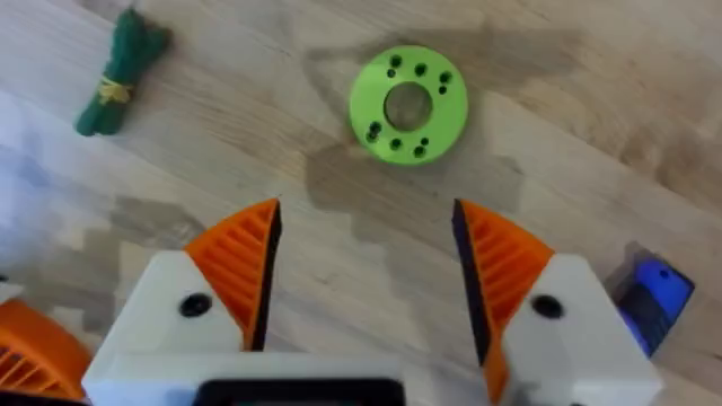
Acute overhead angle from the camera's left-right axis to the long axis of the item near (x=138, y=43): 62 deg
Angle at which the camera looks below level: 73 deg
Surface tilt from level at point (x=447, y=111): 0 deg
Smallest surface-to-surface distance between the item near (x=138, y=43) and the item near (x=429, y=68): 14 centimeters
